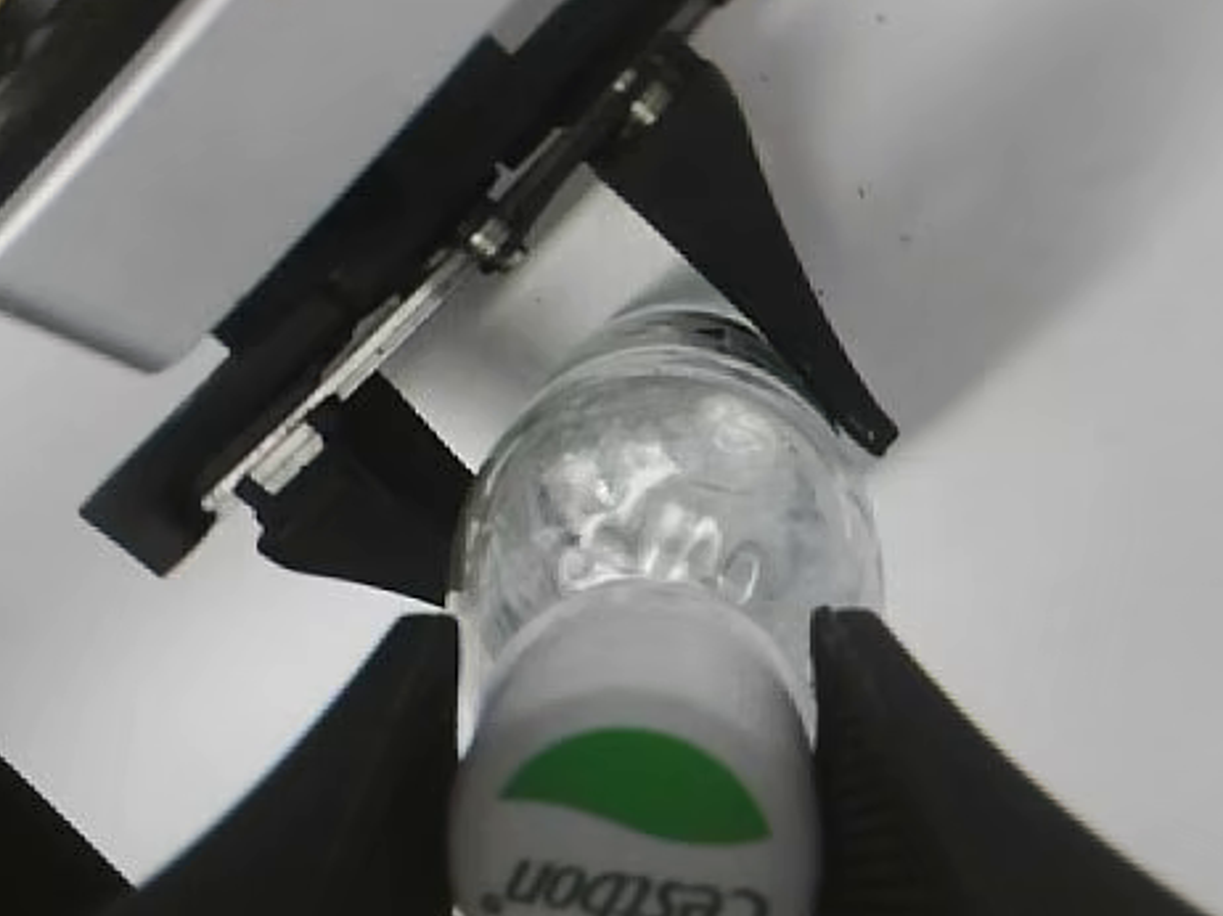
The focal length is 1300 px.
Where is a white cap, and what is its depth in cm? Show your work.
Pixel: (636, 845)
Opposite edges: (456, 802), (814, 802)
Apparent span = 814 - 456 = 358 px
True span: about 2.9 cm
Depth = focal length * true span / apparent span = 1300 * 2.9 / 358 = 10.5 cm
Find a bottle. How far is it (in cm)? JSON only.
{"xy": [665, 520], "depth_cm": 15.6}
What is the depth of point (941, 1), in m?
0.253
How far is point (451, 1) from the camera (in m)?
0.129
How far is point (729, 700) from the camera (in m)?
0.107
